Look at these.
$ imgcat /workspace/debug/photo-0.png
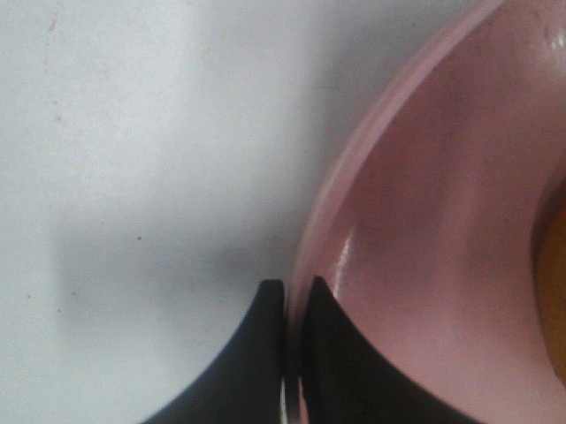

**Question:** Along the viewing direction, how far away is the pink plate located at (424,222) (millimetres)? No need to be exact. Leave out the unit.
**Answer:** 125

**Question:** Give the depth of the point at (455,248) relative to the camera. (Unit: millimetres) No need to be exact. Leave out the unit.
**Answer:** 130

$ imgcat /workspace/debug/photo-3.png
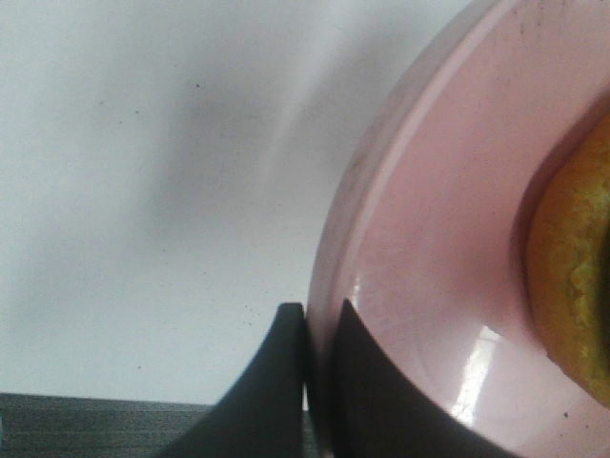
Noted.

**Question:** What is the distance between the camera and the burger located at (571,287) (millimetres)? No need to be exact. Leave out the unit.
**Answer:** 127

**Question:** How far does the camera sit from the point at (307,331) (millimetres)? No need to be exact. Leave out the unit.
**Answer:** 100

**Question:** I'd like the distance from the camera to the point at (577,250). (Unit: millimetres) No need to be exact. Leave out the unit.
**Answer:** 125

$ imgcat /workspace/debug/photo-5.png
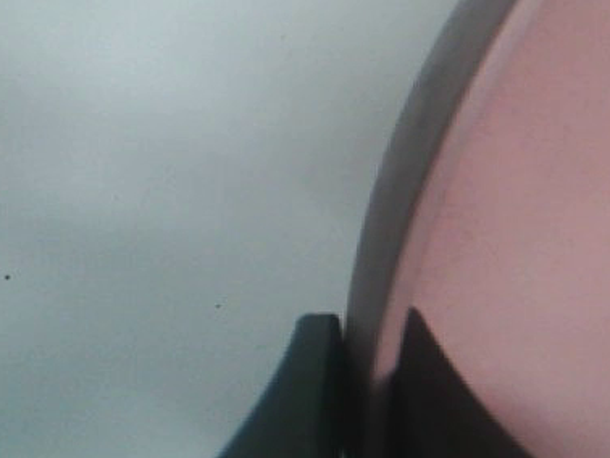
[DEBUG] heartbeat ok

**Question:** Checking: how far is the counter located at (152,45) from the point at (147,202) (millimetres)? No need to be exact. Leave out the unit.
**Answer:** 43

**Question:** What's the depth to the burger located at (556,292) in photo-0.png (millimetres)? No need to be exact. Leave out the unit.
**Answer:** 127

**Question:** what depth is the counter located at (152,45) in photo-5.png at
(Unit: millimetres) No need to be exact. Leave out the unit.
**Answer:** 209

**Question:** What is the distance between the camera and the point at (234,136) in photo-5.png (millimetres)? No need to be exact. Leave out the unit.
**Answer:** 223

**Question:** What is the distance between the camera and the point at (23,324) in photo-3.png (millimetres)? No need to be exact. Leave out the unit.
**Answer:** 167

